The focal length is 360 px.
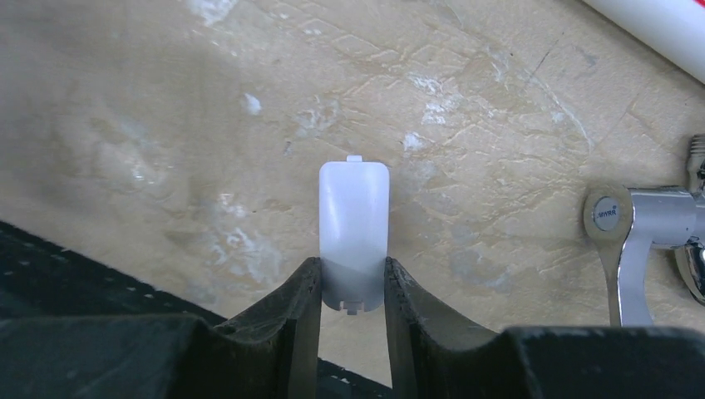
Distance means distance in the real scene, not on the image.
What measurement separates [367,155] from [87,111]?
0.448 feet

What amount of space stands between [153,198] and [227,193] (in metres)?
0.038

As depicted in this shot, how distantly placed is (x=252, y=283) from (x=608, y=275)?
16.5 centimetres

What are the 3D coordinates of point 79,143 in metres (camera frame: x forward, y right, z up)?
(0.175, -0.137, 0.030)

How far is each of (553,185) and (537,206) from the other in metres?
0.012

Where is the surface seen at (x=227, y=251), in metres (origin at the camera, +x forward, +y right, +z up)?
(0.183, -0.067, -0.024)

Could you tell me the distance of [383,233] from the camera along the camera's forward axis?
14.4 cm

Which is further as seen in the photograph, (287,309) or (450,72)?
(450,72)

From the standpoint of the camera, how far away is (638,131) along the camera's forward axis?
0.165 meters

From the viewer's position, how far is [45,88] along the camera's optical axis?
17.0cm

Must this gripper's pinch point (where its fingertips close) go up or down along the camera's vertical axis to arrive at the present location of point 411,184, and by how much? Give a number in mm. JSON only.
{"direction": "up", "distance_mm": 35}

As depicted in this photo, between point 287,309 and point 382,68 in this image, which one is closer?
point 287,309

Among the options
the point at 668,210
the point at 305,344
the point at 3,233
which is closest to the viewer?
the point at 305,344

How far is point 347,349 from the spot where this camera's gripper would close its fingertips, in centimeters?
6.7

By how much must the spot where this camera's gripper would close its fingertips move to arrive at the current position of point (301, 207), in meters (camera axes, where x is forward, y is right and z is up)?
(0.029, -0.026, 0.025)

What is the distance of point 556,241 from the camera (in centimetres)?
17.6

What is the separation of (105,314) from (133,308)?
17 mm

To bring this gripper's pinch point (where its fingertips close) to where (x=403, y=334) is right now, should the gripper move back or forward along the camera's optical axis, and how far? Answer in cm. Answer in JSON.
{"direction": "back", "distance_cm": 6.7}

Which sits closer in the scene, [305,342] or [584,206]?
[305,342]

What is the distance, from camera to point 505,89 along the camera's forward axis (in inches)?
6.43

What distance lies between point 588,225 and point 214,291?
187 mm

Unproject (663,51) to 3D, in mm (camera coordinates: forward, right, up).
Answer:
(147, 125, 63)

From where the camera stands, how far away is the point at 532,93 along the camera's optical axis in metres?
0.163

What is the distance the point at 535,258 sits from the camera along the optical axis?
7.02 inches

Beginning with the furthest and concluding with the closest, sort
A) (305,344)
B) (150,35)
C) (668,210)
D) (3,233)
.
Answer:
(3,233) > (150,35) > (668,210) > (305,344)

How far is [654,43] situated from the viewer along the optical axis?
14.6 centimetres

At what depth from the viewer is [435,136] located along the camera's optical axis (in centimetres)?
16.9
